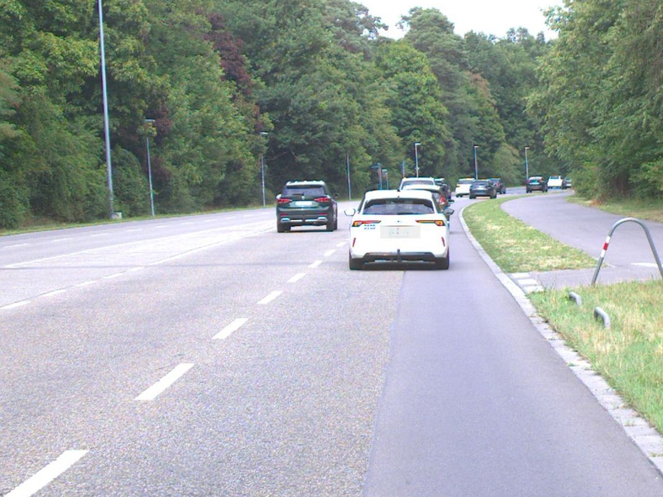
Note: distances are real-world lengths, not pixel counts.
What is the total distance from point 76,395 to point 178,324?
782 centimetres

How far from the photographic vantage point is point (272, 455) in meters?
12.5

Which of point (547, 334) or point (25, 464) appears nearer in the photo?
point (25, 464)

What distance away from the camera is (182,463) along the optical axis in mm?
12065

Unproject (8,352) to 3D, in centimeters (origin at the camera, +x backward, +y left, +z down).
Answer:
(-2030, 306, 98)

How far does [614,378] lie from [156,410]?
392 cm

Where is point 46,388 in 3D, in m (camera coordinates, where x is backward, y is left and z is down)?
(-16.78, 2.23, 1.09)

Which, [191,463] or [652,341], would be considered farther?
[652,341]

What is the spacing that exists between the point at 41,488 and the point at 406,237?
2535 cm

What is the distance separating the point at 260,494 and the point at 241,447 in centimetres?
210

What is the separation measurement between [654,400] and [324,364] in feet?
16.4

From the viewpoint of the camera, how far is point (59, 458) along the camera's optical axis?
40.6ft

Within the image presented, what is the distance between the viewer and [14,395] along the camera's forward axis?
1622 cm

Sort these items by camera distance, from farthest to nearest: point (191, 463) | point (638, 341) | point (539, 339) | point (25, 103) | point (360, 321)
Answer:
point (25, 103), point (360, 321), point (539, 339), point (638, 341), point (191, 463)

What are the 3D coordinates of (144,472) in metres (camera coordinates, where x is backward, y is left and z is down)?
(-11.74, 1.03, 1.22)

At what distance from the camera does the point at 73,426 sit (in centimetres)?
1415

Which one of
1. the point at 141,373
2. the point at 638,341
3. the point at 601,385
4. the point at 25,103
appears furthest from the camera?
the point at 25,103

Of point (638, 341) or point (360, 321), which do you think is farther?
point (360, 321)

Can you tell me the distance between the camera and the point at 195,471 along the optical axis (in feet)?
38.7

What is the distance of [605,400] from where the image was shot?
15351 mm

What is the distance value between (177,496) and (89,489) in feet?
1.75

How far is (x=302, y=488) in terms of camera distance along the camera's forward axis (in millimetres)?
11009

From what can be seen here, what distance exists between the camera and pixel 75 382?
56.7 feet
